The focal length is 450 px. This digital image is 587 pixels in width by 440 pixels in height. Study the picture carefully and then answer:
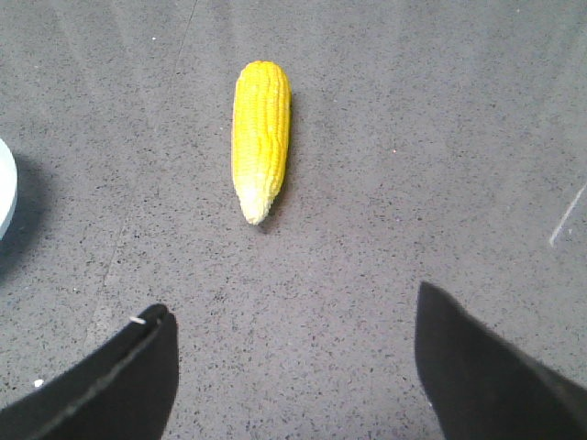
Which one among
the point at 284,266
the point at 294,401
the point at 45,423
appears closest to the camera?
the point at 45,423

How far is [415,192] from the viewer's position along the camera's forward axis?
0.379m

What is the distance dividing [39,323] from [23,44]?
386 millimetres

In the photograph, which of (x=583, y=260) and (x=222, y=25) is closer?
(x=583, y=260)

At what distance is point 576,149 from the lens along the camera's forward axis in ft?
1.350

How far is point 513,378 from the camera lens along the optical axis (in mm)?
76

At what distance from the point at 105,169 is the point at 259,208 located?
159 millimetres

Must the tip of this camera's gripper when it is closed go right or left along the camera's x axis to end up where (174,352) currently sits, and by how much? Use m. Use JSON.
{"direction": "left", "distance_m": 0.032}

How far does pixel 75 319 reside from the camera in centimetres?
30.8

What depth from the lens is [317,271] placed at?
330 mm

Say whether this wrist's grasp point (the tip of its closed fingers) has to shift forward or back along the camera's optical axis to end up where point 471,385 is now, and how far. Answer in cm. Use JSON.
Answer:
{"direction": "back", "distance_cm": 3.0}

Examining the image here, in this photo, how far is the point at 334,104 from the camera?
0.458 metres

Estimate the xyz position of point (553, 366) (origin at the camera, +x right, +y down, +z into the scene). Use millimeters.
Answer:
(164, 98, 284)

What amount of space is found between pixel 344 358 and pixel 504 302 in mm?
120

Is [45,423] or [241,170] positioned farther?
[241,170]

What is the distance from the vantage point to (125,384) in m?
0.085

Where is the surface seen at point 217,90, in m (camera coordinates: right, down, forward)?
(-0.077, -0.125, 0.476)

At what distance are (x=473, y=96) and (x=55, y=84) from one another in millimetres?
437

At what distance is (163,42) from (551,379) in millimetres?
550

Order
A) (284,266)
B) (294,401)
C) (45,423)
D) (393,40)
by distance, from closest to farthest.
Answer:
1. (45,423)
2. (294,401)
3. (284,266)
4. (393,40)

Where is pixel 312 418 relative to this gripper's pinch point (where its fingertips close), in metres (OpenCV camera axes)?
(0.010, 0.090, 0.149)

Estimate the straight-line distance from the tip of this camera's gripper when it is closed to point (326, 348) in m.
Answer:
0.187

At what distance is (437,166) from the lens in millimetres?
399

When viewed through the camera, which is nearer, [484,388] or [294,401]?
[484,388]

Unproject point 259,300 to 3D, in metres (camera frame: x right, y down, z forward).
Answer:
(-0.022, 0.064, 0.316)

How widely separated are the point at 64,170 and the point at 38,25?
28.1 centimetres

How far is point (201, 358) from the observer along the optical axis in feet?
0.948
